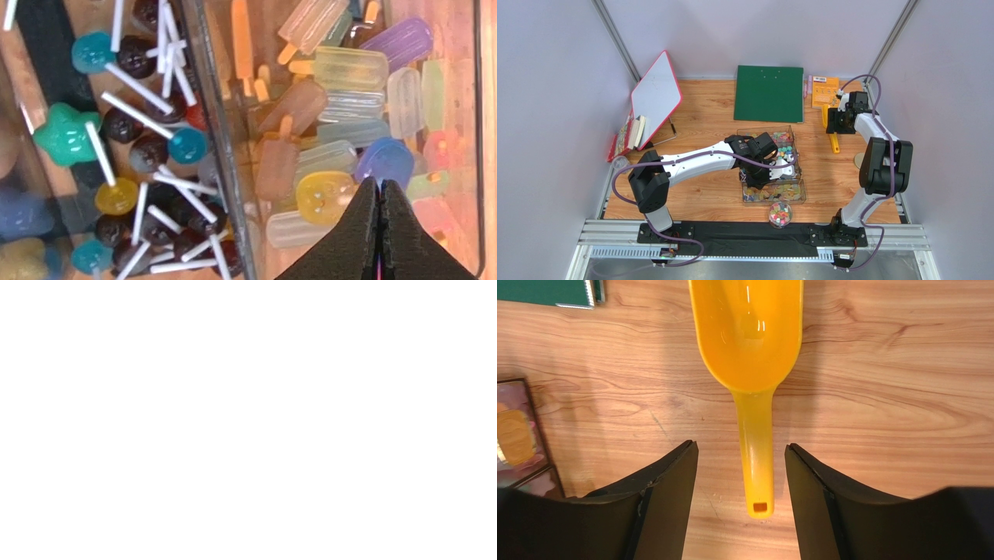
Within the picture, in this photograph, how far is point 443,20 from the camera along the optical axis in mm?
223

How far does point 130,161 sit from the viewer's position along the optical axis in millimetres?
245

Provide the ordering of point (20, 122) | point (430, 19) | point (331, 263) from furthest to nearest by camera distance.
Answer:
point (20, 122)
point (430, 19)
point (331, 263)

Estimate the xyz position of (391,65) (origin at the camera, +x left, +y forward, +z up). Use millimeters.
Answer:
(-59, 237, 30)

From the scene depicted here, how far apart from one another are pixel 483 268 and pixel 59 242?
0.604 ft

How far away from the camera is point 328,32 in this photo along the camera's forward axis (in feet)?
0.759

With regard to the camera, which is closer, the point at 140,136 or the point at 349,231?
the point at 349,231

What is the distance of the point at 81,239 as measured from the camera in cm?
26.2

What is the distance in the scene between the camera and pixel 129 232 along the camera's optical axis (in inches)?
10.09

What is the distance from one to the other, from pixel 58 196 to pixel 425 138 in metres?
0.150

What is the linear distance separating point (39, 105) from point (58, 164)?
0.023m

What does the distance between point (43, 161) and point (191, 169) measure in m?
0.056

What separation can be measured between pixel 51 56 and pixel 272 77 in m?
0.080

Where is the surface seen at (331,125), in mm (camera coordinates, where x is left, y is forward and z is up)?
(-35, 245, 6)

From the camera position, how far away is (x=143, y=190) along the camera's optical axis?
0.818 feet

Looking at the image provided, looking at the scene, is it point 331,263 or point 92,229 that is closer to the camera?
point 331,263

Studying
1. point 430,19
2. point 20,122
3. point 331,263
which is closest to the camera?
point 331,263

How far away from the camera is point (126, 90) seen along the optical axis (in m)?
0.237

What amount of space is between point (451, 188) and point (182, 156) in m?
0.115

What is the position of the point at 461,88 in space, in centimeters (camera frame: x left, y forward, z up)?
(-8.8, 23.2, 2.1)

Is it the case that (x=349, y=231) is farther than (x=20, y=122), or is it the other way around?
(x=20, y=122)

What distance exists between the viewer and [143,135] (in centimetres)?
24.2

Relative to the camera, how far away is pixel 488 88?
231mm
